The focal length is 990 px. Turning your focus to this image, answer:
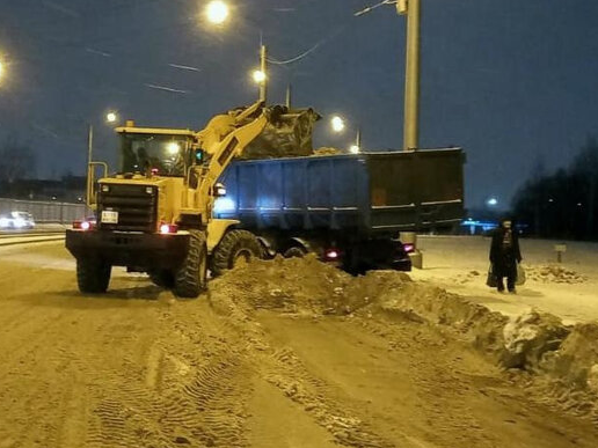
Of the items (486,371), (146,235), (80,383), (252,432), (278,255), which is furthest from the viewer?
(278,255)

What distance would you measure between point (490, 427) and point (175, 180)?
11071mm

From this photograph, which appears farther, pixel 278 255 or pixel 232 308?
pixel 278 255

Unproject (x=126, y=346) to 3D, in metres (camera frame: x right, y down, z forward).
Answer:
(-2.09, 1.49, 12.03)

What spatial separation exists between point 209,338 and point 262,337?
866mm

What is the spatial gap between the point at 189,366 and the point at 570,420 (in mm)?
3981

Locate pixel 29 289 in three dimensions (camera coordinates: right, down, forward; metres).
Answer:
(-5.25, 1.29, 19.11)

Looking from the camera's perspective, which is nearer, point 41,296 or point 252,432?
point 252,432

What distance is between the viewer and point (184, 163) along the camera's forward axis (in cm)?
1951

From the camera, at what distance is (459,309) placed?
48.4 feet

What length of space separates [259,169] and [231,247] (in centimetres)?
472

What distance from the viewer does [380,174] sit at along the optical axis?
21.4 meters

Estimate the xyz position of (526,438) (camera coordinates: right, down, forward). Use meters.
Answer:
(1.80, 1.70, 8.17)

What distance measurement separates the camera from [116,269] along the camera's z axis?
2575cm

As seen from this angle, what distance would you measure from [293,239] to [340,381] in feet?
42.3

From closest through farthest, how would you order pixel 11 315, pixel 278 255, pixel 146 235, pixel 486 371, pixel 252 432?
pixel 252 432
pixel 486 371
pixel 11 315
pixel 146 235
pixel 278 255

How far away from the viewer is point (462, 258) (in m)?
35.5

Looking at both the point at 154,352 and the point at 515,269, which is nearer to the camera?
the point at 154,352

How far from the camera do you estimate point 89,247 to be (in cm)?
1783

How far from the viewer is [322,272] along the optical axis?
1934cm

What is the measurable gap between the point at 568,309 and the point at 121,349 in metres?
7.67

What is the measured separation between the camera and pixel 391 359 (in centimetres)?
1200

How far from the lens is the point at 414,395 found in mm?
9780
